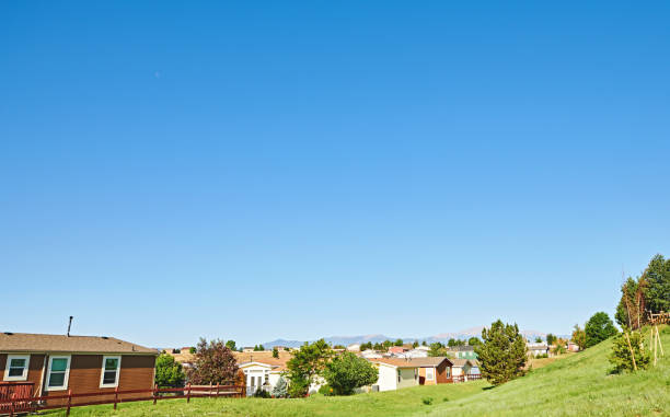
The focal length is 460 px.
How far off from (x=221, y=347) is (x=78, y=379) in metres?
21.3

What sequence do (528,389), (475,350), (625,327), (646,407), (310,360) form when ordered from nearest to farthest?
(646,407) < (625,327) < (528,389) < (475,350) < (310,360)

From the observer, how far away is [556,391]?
23484mm

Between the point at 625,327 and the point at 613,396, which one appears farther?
the point at 625,327

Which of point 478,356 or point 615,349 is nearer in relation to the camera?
point 615,349

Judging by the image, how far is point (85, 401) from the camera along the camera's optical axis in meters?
30.9

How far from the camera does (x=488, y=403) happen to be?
25.0 meters

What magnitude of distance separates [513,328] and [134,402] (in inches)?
1527

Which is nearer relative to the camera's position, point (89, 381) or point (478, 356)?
point (89, 381)

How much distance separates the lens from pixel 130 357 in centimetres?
3500

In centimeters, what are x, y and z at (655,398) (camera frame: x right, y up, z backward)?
(1046, -622, -1503)

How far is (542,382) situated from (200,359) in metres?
35.3

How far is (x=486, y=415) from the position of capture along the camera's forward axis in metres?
19.1

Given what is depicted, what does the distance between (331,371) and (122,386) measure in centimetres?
2476

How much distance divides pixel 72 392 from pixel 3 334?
6367 mm

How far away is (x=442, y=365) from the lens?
7881 cm

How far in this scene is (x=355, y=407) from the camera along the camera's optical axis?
35594mm

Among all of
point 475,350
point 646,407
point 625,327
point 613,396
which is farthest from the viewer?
point 475,350

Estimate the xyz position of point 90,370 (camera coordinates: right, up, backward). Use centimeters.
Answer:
(-1722, -1141, -3241)

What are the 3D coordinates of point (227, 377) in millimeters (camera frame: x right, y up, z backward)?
(-11830, -18495, -50500)

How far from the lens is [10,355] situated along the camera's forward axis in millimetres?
28844

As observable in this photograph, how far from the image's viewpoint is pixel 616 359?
25016 mm

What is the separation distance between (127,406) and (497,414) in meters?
22.5
